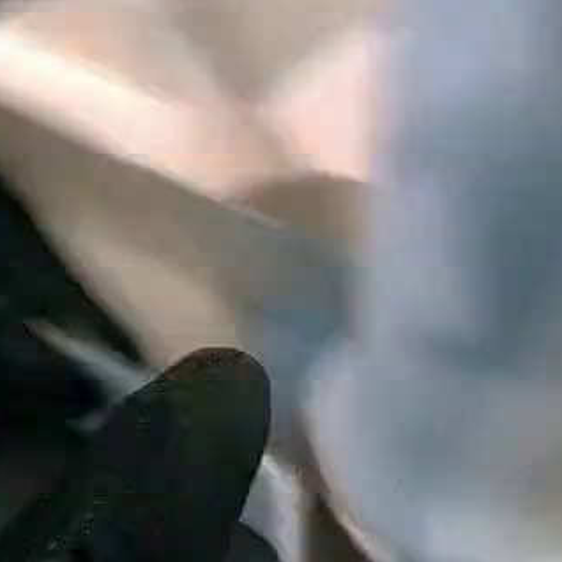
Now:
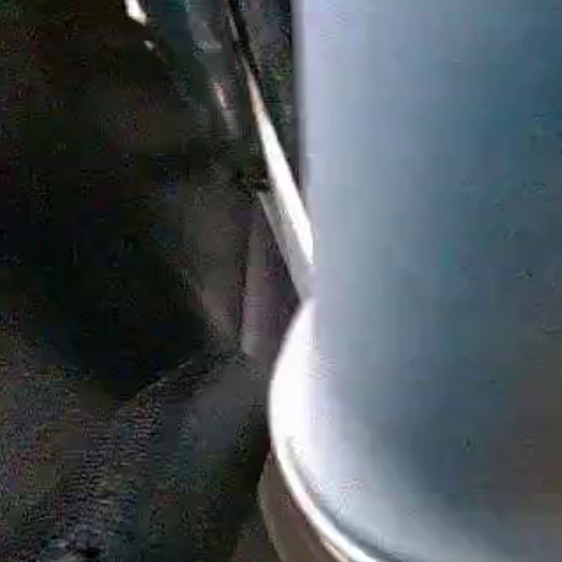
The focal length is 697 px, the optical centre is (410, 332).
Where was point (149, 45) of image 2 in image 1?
out of view
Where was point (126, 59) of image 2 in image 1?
out of view
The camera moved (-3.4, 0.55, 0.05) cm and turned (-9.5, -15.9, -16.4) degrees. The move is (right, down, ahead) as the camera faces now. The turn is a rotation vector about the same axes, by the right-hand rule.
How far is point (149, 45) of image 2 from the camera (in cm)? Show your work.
In image 1: out of view, so can't triangulate
Depth by eye ~ 16.6 cm
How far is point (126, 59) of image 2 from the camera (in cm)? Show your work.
In image 1: out of view, so can't triangulate
Depth by eye ~ 16.5 cm
